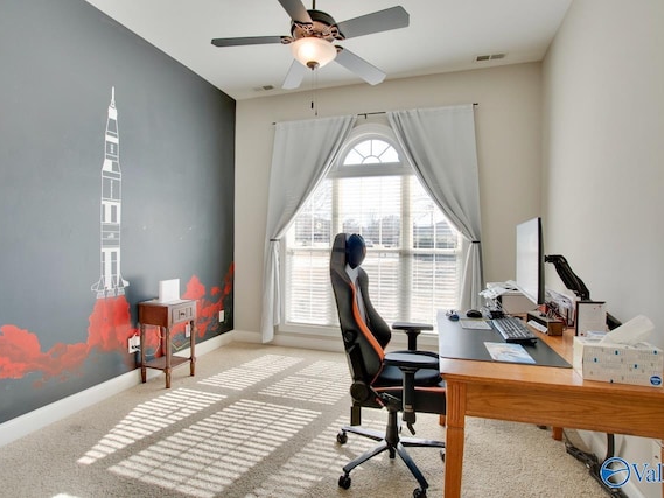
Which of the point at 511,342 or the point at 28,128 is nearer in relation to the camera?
the point at 511,342

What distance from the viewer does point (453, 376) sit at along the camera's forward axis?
1.30 meters

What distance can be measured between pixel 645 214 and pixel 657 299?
15.0 inches

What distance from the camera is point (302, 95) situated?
164 inches

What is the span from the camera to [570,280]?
6.04 ft

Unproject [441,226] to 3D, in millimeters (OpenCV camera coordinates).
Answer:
(1149, -232, 3746)

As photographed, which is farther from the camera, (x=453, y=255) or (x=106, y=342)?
(x=453, y=255)

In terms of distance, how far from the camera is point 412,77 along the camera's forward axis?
3.76 meters

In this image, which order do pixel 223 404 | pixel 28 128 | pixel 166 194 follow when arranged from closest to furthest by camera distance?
pixel 28 128
pixel 223 404
pixel 166 194

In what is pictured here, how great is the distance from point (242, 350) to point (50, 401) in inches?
71.9

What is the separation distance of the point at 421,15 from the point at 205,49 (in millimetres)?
1922

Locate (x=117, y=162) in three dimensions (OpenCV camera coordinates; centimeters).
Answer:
(-172, -69, 294)

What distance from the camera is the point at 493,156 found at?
3534 mm

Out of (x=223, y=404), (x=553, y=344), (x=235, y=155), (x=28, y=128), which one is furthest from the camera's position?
(x=235, y=155)

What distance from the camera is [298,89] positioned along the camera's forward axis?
4.13 metres

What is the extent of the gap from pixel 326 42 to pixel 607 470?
2.73 metres

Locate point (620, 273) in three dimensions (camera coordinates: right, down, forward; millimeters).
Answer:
(1477, 126, 1812)

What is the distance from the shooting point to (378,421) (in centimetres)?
251

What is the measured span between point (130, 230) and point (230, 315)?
5.68 ft

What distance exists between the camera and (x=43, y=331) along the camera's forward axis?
8.00ft

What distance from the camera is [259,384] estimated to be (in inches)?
124

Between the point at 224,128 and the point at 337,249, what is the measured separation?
3.08 metres

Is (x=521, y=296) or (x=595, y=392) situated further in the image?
(x=521, y=296)
